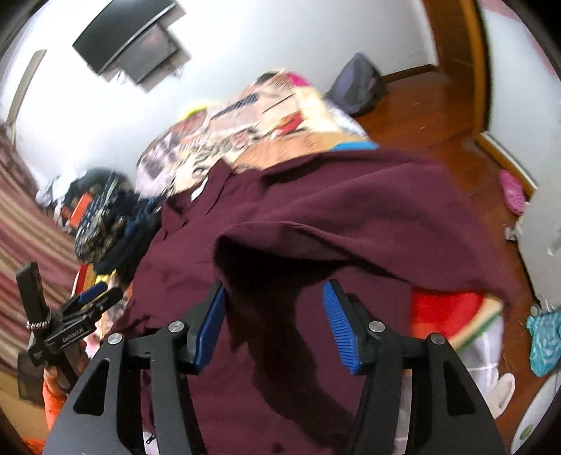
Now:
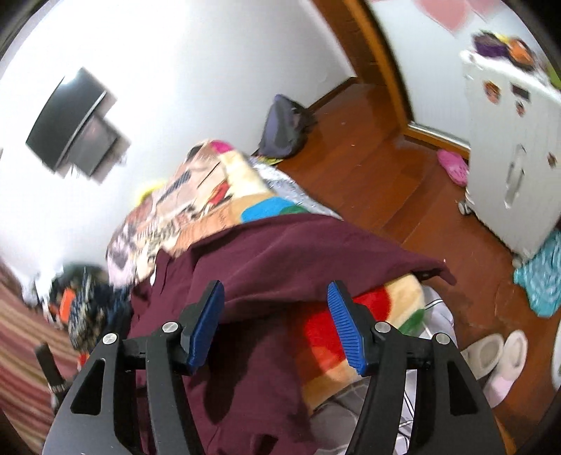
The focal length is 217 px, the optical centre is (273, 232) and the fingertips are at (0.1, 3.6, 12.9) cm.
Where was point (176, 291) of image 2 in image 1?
[237, 211]
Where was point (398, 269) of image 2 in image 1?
[486, 276]
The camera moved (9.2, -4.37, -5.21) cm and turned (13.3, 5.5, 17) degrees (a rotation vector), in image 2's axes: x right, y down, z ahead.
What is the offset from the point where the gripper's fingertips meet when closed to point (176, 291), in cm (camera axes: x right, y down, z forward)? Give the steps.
In image 1: (237, 211)
Lens distortion: too large to triangulate
Depth ≈ 31.3 cm
Right of the camera ≈ -15.6 cm
Down from the camera ≈ 9.5 cm
Offset = (right, down, depth) - fingertips = (-15.6, 9.5, 31.3) - (0.1, 3.6, 12.9) = (-15.7, 5.9, 18.4) cm
Between the fingers? no
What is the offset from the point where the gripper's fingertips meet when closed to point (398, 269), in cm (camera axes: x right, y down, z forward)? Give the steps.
In image 1: (486, 276)
Lens distortion: too large to triangulate
Depth ≈ 20.8 cm
Right of the camera ≈ 13.8 cm
Down from the camera ≈ 4.1 cm
Offset = (right, down, depth) - fingertips = (13.8, 4.1, 20.8) - (0.1, 3.6, 12.9) = (13.7, 0.5, 7.9) cm
Between the fingers? no
